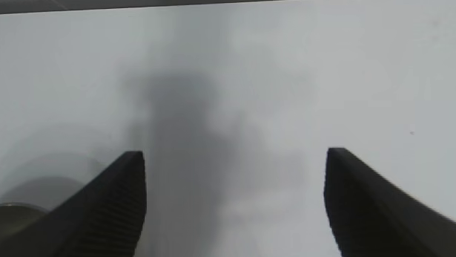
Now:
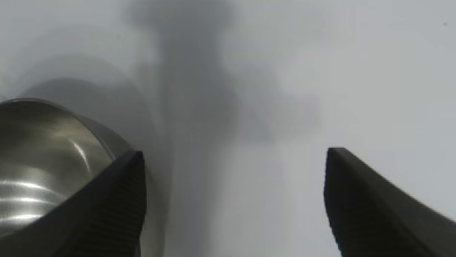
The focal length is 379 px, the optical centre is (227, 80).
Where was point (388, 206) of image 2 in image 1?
on the gripper
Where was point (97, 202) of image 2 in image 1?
on the gripper
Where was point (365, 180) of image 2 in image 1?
on the gripper
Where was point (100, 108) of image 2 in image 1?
hidden
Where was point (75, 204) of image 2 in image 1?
on the gripper
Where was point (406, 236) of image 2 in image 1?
on the gripper
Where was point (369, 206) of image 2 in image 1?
on the gripper
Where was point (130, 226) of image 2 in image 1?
on the gripper
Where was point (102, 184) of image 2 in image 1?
on the gripper
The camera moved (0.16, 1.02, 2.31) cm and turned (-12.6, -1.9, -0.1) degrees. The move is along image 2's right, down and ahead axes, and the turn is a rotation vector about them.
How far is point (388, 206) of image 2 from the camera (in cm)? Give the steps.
Match in image 1: it moves with the camera, so can't triangulate
Depth ≈ 8.3 cm
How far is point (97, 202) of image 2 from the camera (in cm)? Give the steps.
Match in image 1: it moves with the camera, so can't triangulate
Depth ≈ 8.7 cm
